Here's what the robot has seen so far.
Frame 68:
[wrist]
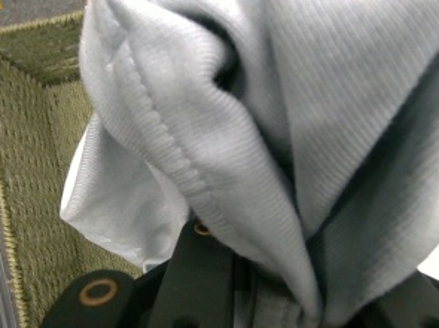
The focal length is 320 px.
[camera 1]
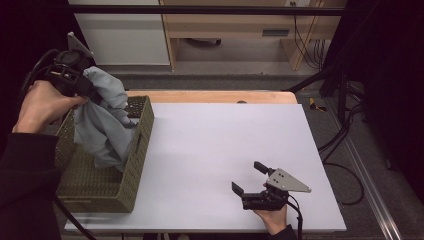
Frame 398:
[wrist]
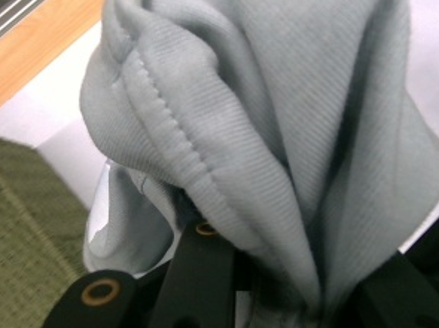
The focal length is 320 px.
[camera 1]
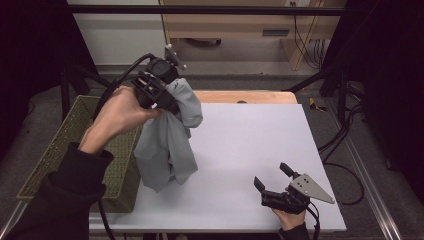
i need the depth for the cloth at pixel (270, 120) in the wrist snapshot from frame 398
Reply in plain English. The cloth at pixel (270, 120) in the wrist snapshot from frame 398 appears at a camera distance of 2.8 inches.
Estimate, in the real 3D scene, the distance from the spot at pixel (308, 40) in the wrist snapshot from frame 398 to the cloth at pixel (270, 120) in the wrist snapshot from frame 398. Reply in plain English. The direct distance between the spot at pixel (308, 40) in the wrist snapshot from frame 398 and the cloth at pixel (270, 120) in the wrist snapshot from frame 398 works out to 0.7 inches.
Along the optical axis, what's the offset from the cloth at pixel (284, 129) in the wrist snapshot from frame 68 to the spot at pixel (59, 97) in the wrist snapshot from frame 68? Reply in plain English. The spot at pixel (59, 97) in the wrist snapshot from frame 68 is more remote from the camera than the cloth at pixel (284, 129) in the wrist snapshot from frame 68 by 13.2 inches.
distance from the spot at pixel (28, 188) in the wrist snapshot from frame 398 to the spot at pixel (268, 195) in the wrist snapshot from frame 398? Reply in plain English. The distance of the spot at pixel (28, 188) in the wrist snapshot from frame 398 from the spot at pixel (268, 195) in the wrist snapshot from frame 398 is about 13.3 inches.
